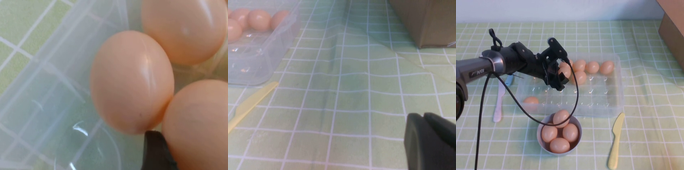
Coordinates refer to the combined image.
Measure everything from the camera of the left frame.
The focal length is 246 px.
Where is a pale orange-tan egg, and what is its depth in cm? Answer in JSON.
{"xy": [132, 80], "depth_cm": 10.7}
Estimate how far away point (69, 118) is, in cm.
15.6
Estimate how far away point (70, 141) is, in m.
0.152
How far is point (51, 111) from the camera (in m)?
0.159
